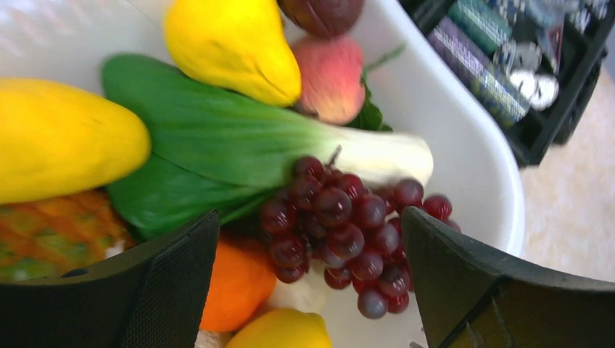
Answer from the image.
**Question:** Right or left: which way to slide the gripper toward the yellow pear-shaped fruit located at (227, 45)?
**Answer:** Left.

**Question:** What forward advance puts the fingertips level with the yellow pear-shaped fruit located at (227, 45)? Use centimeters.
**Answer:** About 8.4 centimeters.

